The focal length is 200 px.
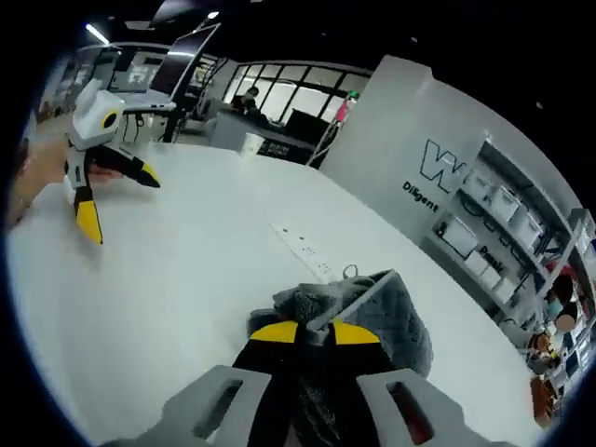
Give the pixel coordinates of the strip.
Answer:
(303,244)

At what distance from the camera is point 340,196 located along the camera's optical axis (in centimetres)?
77.5

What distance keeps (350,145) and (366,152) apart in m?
0.241

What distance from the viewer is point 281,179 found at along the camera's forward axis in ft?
2.026

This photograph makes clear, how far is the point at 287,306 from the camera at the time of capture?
128mm

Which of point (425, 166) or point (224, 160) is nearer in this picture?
point (224, 160)

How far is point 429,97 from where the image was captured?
1718 millimetres

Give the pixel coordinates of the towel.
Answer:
(382,312)

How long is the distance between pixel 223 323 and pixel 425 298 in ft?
1.459

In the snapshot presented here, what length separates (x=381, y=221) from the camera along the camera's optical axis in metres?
0.779

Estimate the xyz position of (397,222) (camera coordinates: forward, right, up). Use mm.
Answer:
(2335, 1123, 132)

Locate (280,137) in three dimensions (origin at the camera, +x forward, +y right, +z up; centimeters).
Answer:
(211.4, -32.7, 111.7)

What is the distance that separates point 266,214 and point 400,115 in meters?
2.524

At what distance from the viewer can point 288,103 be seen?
376.2 cm

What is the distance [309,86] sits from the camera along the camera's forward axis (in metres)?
3.381

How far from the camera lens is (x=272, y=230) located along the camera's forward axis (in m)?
0.351

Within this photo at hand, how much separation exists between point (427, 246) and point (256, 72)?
615.1 cm

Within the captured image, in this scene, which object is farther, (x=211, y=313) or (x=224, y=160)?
(x=224, y=160)

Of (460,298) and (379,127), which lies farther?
(379,127)
